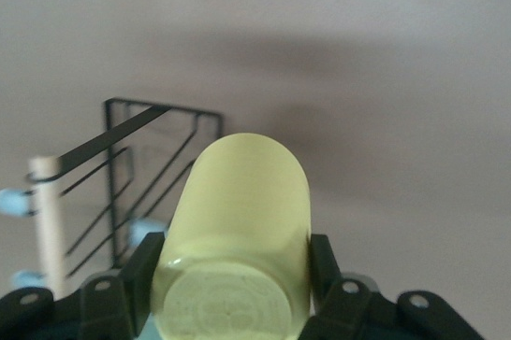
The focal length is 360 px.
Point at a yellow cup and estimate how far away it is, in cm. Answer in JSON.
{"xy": [230, 280], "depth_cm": 11.8}
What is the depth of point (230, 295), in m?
0.120
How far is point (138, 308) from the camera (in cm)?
12.2
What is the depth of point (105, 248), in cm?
46.1
